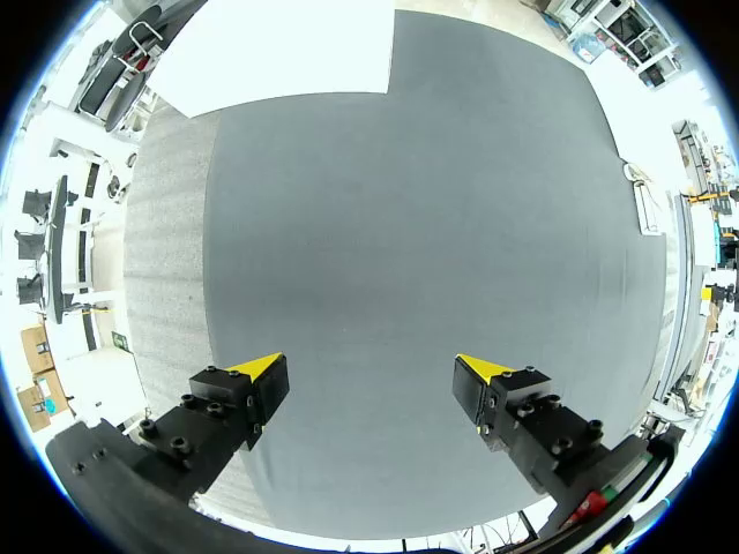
Operator: Does the camera see pixel [247, 386] at a greater distance than pixel [506, 362]?
Robot: no
Operator: Compute the depth of pixel [208, 169] in camera coordinates.
Robot: I'd estimate 31.2 centimetres.
Operator: Distance from camera to pixel [349, 425]: does it exceed 23 centimetres?
Robot: yes
